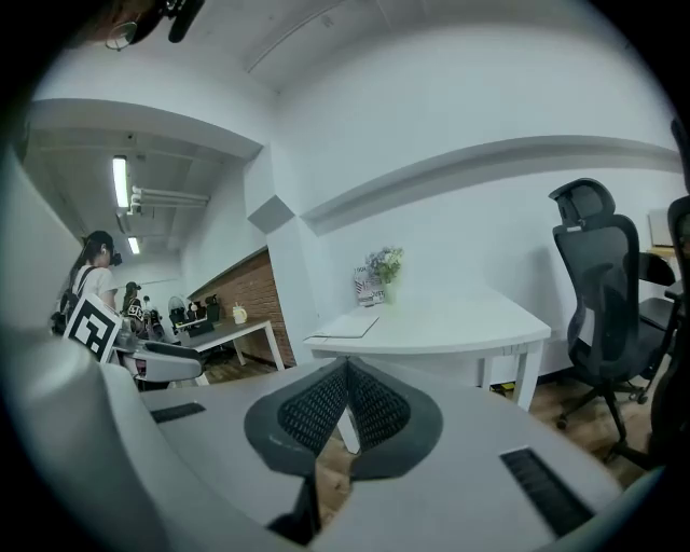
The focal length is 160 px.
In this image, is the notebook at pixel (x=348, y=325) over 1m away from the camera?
no
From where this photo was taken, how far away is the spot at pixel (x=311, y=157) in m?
approx. 1.033m
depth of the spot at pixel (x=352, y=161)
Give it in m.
approx. 0.894m
